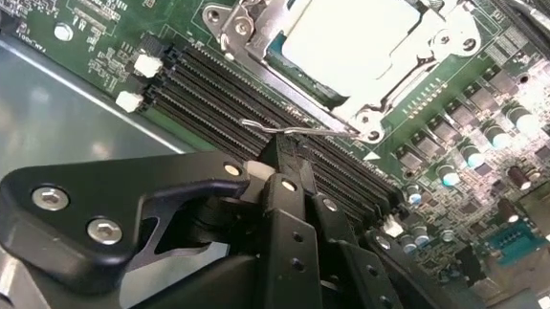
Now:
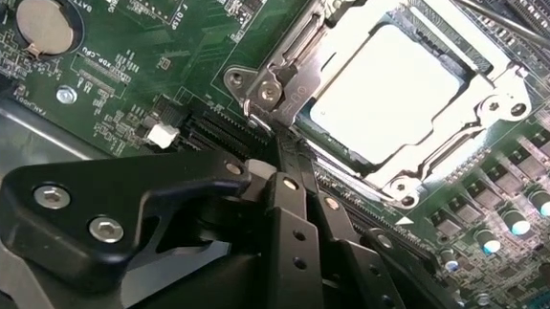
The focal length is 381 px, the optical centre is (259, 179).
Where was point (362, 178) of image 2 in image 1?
[329, 111]
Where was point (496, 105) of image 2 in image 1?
[447, 39]
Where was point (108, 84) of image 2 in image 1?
[100, 22]
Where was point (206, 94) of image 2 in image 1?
[187, 31]
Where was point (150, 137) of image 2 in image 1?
[136, 66]
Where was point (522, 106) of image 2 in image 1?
[473, 42]
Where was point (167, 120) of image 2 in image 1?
[151, 49]
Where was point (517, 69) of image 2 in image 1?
[466, 5]
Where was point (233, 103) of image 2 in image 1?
[212, 40]
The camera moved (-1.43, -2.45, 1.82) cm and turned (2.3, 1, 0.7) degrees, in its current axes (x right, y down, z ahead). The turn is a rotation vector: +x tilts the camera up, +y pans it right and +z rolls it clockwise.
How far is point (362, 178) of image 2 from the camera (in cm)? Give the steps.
Same point in image 1: (329, 111)
Lens distortion: small
Corrected for the turn = (329, 111) rotated by (-2.3, -1, -0.7) degrees = (321, 126)
Disparity in y = 126 - 178 = -52 px
Pixels from centre = 126 - 179 = -53 px
Depth = (focal length · move down - pixels from centre · move ahead) / disparity = (381 · (-2.45) - (-53) · 1.82) / (-52) = (-933.45 - (-96.46)) / (-52) = -836.99 / (-52) = 16.1 cm
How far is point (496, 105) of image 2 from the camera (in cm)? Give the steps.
Same point in image 1: (447, 39)
Lens distortion: small
Corrected for the turn = (447, 39) rotated by (-2.3, -1, -0.7) degrees = (435, 55)
Disparity in x = 435 - 496 = -61 px
Pixels from centre = 435 - 259 = 176 px
Depth = (focal length · move right - pixels from centre · move ahead) / disparity = (381 · (-1.43) - 176 · 1.82) / (-61) = (-544.83 - 320.32) / (-61) = -865.15 / (-61) = 14.2 cm
